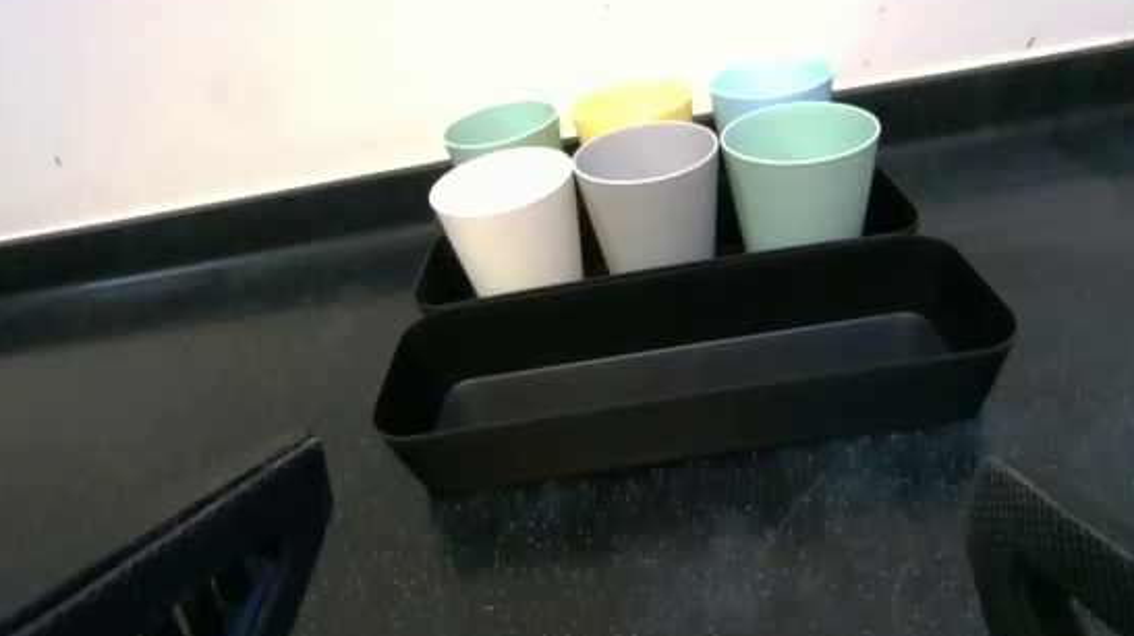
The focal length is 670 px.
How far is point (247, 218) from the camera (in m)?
0.509
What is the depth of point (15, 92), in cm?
47.2
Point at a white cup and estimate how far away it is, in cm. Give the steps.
Pixel: (504, 216)
Edge pixels: (445, 232), (574, 209)
Size in pixels = √((574 − 445)² + (232 − 209)²) = 131 px
Real size ≈ 6.5 cm
Depth = focal length × real size ÷ size in pixels = 670 × 6.5 ÷ 131 = 33.2 cm
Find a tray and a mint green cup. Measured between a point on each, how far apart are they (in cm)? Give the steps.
Tray: at (795, 347), depth ≈ 32.8 cm
Mint green cup: at (788, 201), depth ≈ 31.5 cm
Offset across the image ≈ 7.0 cm
Depth offset = 32.8 − 31.5 = 1.3 cm
Straight-line distance = √(offset across the image² + depth offset²) = √(7.0² + 1.3²) = 7.1 cm
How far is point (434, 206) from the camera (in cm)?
33.2
